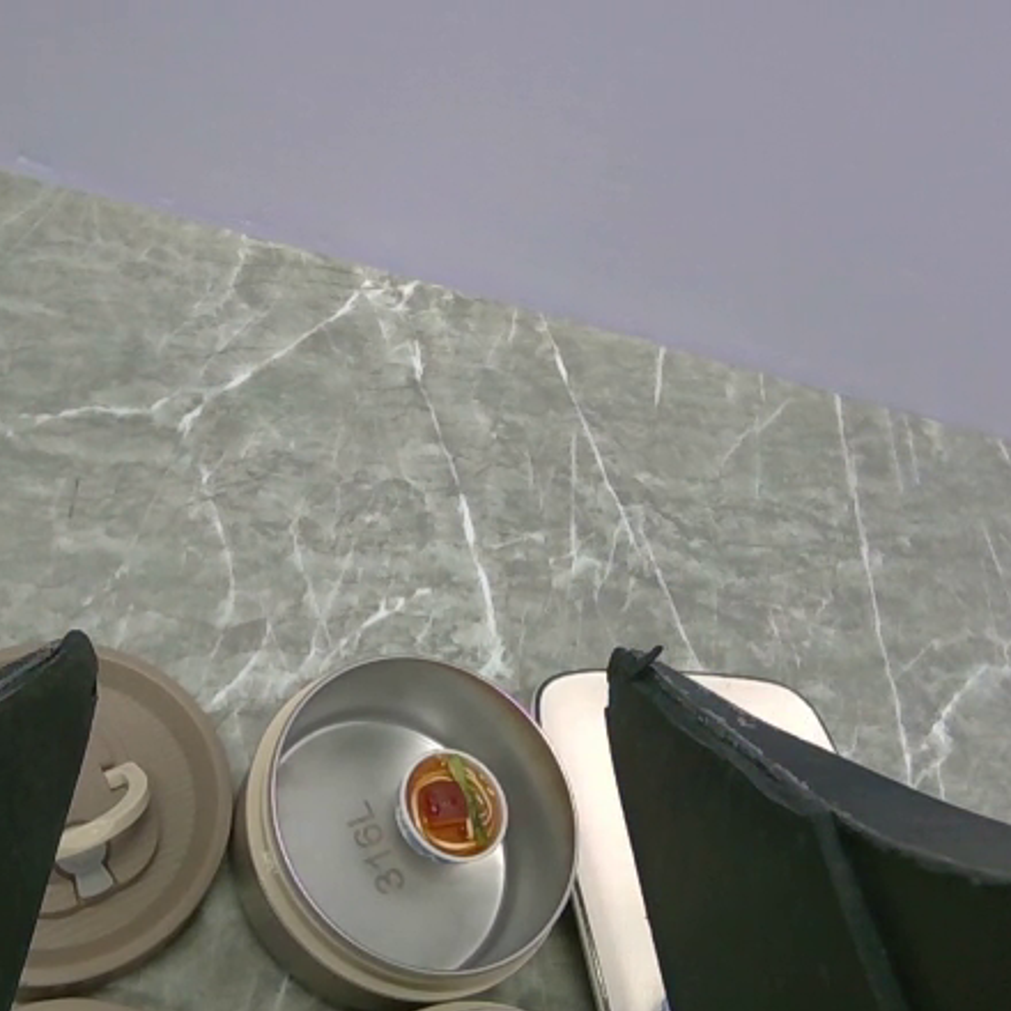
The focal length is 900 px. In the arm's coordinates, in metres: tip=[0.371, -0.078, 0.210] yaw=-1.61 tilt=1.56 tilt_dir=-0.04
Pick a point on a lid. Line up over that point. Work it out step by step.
Lid: pixel (143, 839)
Spot straight below the gripper: (166, 954)
Error right in the picture ≈ -0.014 m
Error up in the picture ≈ 0.032 m
Picture right, in the arm's axes = (cos(yaw), sin(yaw)) = (cos(-1.61), sin(-1.61)) = (-0.039, -0.999)
Picture up, in the arm's axes = (-sin(yaw), cos(yaw)) = (0.999, -0.039)
Move = error right × picture right + error up × picture up = -0.014 × (-0.039, -0.999) + 0.032 × (0.999, -0.039) = (0.033, 0.013) m
Goal = tip + move = (0.371, -0.078) + (0.033, 0.013) = (0.404, -0.065) m
Length of the move = √(0.033² + 0.013²) = 0.035 m
Lined up before moving (within 0.02 m)? 0.035 ≥ 0.02, so no
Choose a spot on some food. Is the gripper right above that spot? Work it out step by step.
Food: pixel (456, 803)
Spot straight below the gripper: (166, 954)
Error right in the picture ≈ 0.092 m
Error up in the picture ≈ 0.058 m
Picture right, in the arm's axes = (cos(yaw), sin(yaw)) = (cos(-1.61), sin(-1.61)) = (-0.039, -0.999)
Picture up, in the arm's axes = (-sin(yaw), cos(yaw)) = (0.999, -0.039)
Move = error right × picture right + error up × picture up = 0.092 × (-0.039, -0.999) + 0.058 × (0.999, -0.039) = (0.054, -0.094) m
Goal = tip + move = (0.371, -0.078) + (0.054, -0.094) = (0.425, -0.172) m
Length of the move = √(0.054² + (-0.094)²) = 0.108 m
Lined up (within 0.02 m)? 0.108 ≥ 0.02, so no
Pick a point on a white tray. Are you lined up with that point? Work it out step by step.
White tray: pixel (573, 699)
Spot straight below the gripper: (166, 954)
Error right in the picture ≈ 0.145 m
Error up in the picture ≈ 0.110 m
Picture right, in the arm's axes = (cos(yaw), sin(yaw)) = (cos(-1.61), sin(-1.61)) = (-0.039, -0.999)
Picture up, in the arm's axes = (-sin(yaw), cos(yaw)) = (0.999, -0.039)
Move = error right × picture right + error up × picture up = 0.145 × (-0.039, -0.999) + 0.110 × (0.999, -0.039) = (0.104, -0.149) m
Goal = tip + move = (0.371, -0.078) + (0.104, -0.149) = (0.475, -0.227) m
Length of the move = √(0.104² + (-0.149)²) = 0.182 m
Lined up (within 0.02 m)? 0.182 ≥ 0.02, so no
